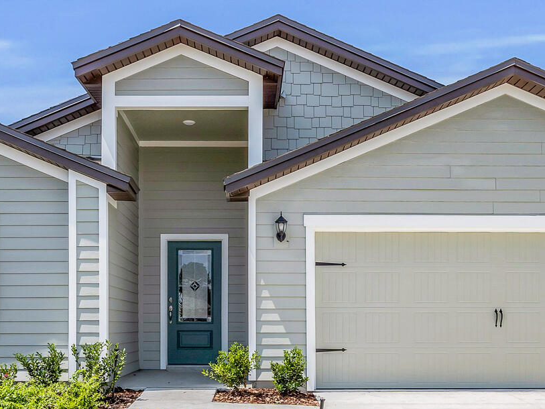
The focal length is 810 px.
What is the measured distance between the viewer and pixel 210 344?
13.3m

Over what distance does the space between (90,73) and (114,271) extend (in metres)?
2.73

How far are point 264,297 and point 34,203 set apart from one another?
3240mm

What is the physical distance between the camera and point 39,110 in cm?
1296

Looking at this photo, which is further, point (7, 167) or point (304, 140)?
point (304, 140)

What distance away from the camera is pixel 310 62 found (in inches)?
534

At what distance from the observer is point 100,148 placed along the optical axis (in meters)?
12.3

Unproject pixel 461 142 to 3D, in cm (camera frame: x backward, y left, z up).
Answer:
(-1076, -252, 82)

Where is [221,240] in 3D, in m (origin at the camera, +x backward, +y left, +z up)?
(-13.37, 0.85, -0.60)

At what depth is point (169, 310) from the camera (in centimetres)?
1334

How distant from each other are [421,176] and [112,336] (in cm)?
469

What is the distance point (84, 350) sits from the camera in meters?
10.1

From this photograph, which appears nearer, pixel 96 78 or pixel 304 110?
pixel 96 78

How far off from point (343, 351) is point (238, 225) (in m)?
3.51

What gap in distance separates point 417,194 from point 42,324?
520 centimetres

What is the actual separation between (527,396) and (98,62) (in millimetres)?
7162

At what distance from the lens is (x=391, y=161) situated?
10707mm

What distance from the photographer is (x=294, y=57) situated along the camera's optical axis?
1361 centimetres

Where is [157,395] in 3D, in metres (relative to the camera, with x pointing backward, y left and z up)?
(-9.82, 1.41, -2.34)

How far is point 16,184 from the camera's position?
10.5 m

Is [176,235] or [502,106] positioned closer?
[502,106]
